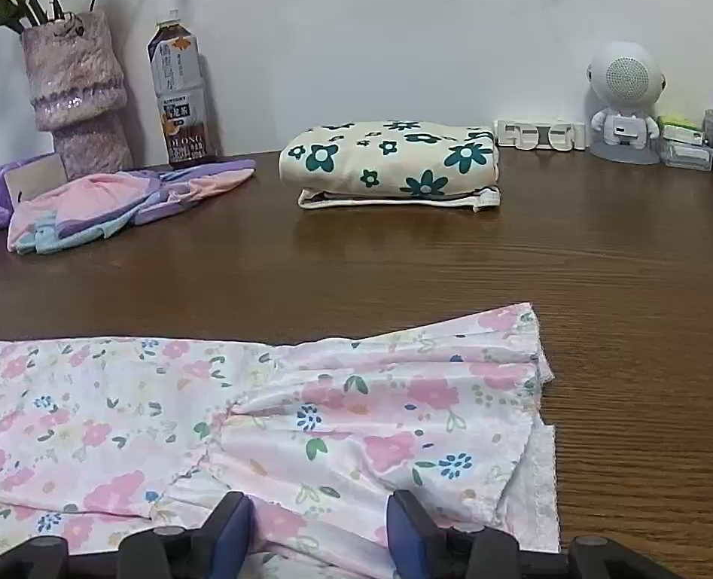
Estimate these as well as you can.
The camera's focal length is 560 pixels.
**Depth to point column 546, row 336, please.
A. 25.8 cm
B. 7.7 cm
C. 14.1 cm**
A.

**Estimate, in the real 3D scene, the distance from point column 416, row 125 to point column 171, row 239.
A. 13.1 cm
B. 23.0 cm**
B.

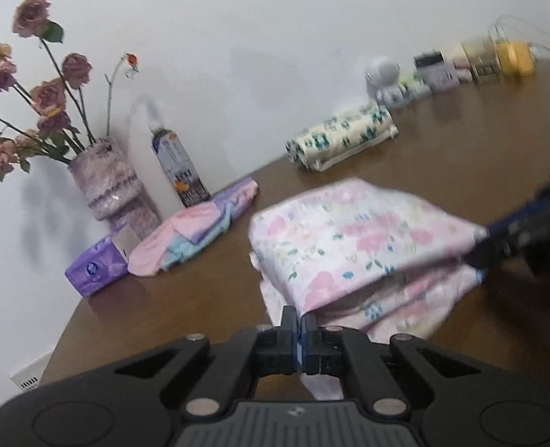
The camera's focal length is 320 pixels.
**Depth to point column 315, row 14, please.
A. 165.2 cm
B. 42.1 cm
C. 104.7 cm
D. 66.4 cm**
D.

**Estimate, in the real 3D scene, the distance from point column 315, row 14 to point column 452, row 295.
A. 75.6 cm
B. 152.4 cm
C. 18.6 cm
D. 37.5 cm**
A.

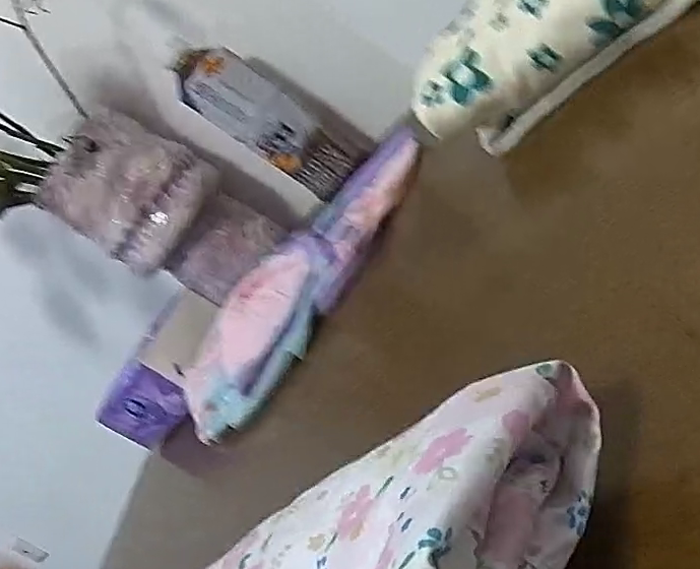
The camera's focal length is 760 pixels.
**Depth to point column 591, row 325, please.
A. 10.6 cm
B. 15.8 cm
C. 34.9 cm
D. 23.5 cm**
D.

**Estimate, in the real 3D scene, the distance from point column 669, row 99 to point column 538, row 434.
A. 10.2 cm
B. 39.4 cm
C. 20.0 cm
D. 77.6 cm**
C.

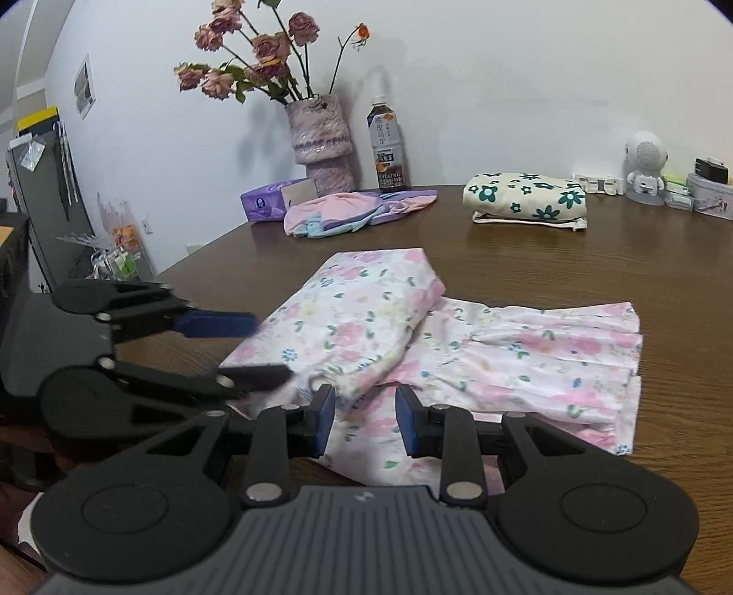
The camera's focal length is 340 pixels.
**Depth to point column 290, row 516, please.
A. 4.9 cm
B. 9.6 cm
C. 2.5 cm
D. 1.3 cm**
A.

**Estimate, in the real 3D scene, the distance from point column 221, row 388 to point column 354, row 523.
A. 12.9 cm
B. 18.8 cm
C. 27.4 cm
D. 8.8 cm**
A.

